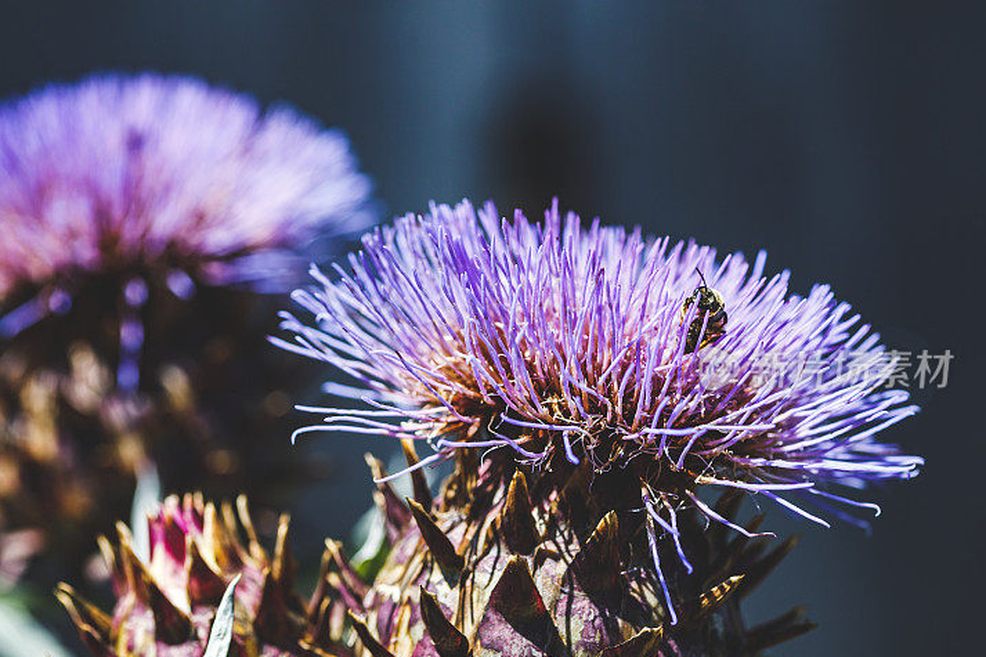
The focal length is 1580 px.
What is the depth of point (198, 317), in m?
0.371
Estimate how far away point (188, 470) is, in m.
0.361
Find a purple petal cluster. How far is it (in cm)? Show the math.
Location: (605, 357)
Edges: (295, 296), (909, 412)
Size in the image = √((909 − 295)² + (412 − 296)²) = 625 px
Real size ≈ 10.1 cm
Distance = focal length × real size / size in the image = 1580 × 10.1 / 625 = 25.5 cm
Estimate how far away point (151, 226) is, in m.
0.363
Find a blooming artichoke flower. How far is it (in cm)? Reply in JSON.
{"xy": [589, 468], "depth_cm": 25.1}
